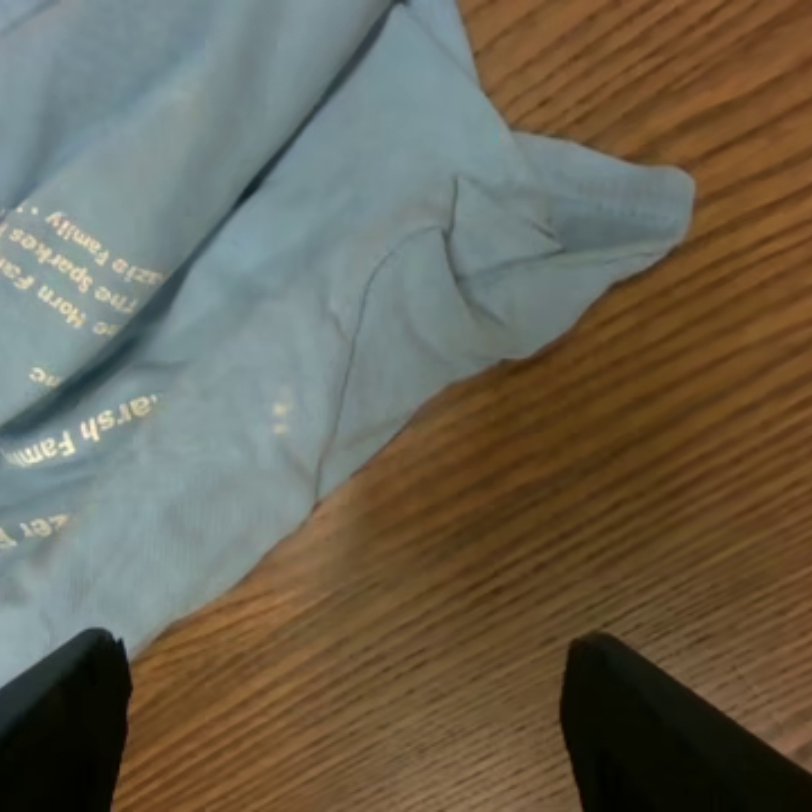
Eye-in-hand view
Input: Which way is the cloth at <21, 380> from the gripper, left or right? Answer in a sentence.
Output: Relative to my fingers, the cloth at <21, 380> is on my left.
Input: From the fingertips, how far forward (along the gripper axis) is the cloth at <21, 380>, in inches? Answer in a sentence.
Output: For the fingertips to be even with the cloth at <21, 380>, the arm must advance 5.1 inches.
